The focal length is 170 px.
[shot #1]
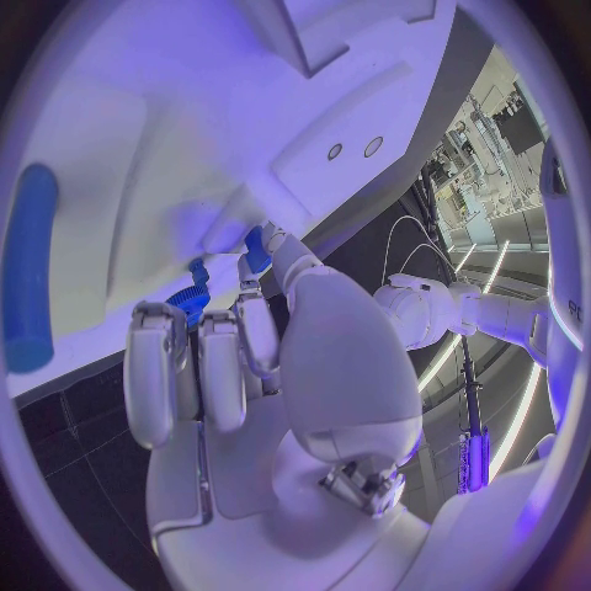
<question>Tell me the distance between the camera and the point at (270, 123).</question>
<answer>roughly 6.6 centimetres</answer>
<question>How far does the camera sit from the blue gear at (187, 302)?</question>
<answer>roughly 14.9 centimetres</answer>
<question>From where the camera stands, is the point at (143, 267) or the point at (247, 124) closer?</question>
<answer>the point at (247, 124)</answer>
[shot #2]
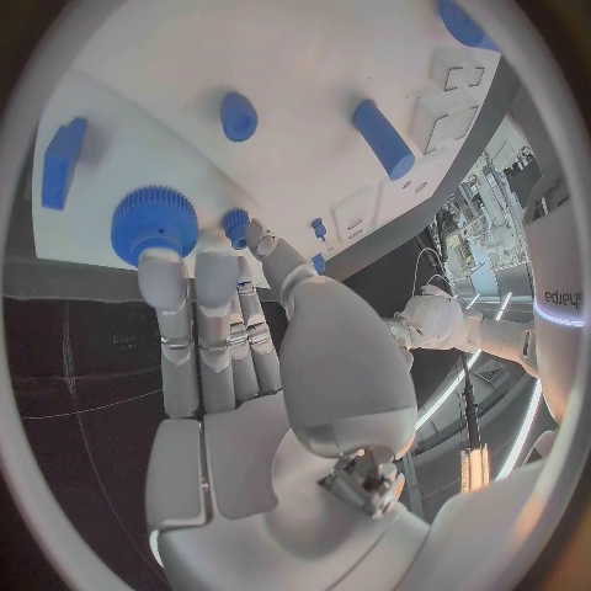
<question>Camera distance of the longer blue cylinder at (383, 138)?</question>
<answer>roughly 6.2 centimetres</answer>
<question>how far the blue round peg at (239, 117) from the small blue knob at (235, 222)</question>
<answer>roughly 7.8 centimetres</answer>
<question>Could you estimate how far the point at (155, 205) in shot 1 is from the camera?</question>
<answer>roughly 6.1 centimetres</answer>
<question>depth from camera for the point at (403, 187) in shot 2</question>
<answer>roughly 17.6 centimetres</answer>
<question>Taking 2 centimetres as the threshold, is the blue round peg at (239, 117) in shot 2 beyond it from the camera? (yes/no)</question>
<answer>yes</answer>
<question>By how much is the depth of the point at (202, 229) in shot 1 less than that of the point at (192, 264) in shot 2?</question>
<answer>5.3 centimetres</answer>
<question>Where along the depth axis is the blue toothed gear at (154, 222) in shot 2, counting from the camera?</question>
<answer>roughly 7.7 centimetres</answer>
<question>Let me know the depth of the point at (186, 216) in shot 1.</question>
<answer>roughly 8.3 centimetres</answer>
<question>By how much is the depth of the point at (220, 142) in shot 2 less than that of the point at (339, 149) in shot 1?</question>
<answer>3.9 centimetres</answer>
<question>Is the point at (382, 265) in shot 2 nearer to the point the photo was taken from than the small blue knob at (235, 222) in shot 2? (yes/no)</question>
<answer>no</answer>
